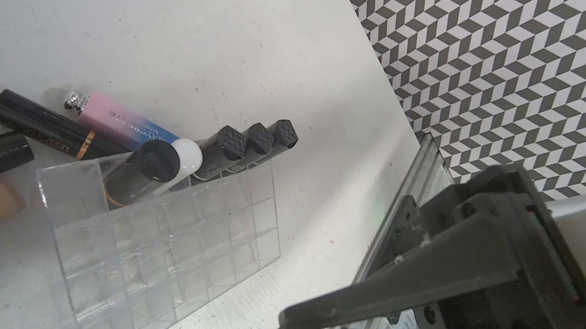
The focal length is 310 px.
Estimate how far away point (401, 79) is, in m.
0.647
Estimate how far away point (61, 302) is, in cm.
19.6
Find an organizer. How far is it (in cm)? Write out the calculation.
Pixel: (152, 258)
Edge pixels: (61, 272), (278, 237)
Apparent size = √((278 - 61)² + (272 - 237)²) = 220 px
Physical size ≈ 18.4 cm
Distance from the camera = focal length × physical size / apparent size = 310 × 18.4 / 220 = 25.9 cm
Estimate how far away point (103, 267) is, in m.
0.217
